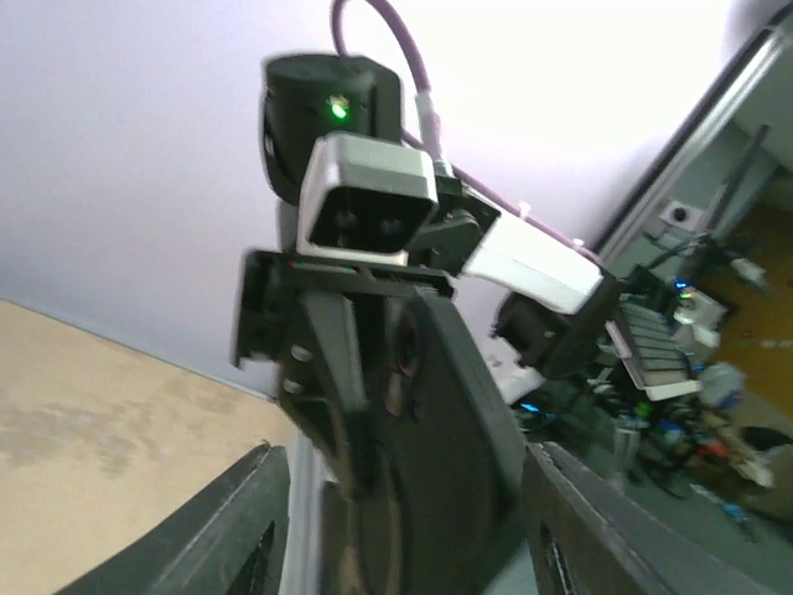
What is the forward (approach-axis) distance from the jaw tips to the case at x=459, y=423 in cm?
1.9 cm.
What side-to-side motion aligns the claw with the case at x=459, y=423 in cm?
1.3 cm to the right.
